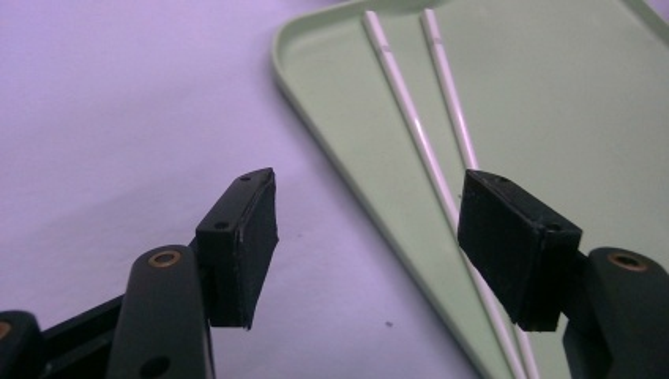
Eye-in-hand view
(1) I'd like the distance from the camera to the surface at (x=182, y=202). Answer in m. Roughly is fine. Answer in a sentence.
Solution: The surface at (x=182, y=202) has a depth from the camera of 0.15m.
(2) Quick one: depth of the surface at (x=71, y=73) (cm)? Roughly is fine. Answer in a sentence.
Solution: The range from the camera to the surface at (x=71, y=73) is 16cm.
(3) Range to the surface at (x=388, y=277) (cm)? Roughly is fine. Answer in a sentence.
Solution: From the lens, the surface at (x=388, y=277) is about 17cm away.
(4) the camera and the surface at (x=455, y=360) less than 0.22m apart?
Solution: yes
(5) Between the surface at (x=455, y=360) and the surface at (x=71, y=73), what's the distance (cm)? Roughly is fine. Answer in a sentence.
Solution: The surface at (x=71, y=73) lies at a distance from the surface at (x=455, y=360) of about 23cm.
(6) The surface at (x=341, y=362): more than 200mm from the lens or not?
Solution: no
